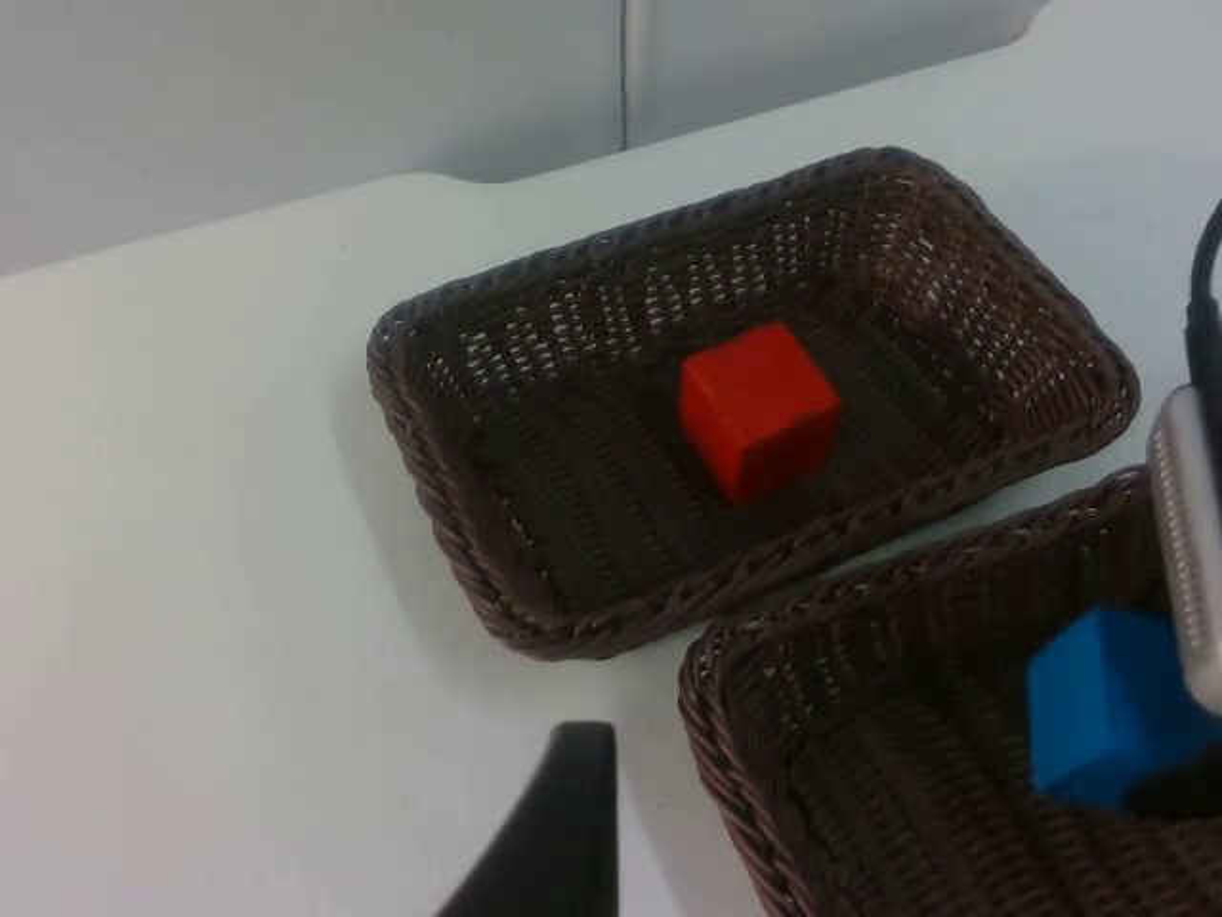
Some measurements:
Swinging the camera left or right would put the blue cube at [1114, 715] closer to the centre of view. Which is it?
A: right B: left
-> A: right
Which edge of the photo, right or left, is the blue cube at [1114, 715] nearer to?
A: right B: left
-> A: right
